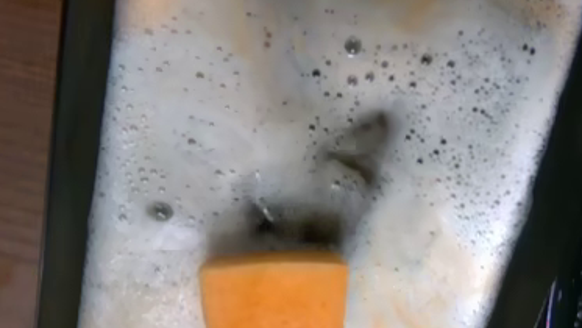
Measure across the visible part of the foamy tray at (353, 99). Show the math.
Actual size ≈ 22.0 cm
Edge pixels: (47, 228), (574, 228)
Size in pixels = 574 − 47 = 527 px
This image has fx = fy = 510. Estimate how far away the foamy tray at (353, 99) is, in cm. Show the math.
Distance = focal length × actual size / size in pixels = 510 × 22.0 / 527 = 21.3 cm
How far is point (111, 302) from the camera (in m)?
0.206
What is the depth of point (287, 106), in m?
0.194
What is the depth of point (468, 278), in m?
0.228
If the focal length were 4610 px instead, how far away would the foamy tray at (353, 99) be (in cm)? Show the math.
Distance = focal length × actual size / size in pixels = 4610 × 22.0 / 527 = 192.4 cm
